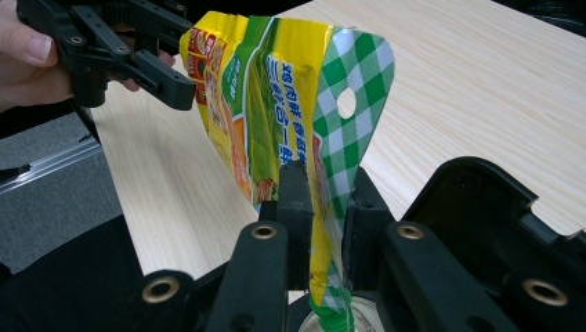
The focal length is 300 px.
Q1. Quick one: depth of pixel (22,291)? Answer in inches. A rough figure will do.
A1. About 13 inches.

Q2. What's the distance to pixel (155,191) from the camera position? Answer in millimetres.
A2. Its depth is about 304 millimetres.

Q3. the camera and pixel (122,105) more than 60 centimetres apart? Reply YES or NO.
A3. NO

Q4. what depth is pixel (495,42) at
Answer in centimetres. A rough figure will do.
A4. Estimated at 41 centimetres.

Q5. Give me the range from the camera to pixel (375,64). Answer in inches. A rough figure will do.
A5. I'd say 3 inches.

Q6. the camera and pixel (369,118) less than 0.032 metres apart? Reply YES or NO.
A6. NO

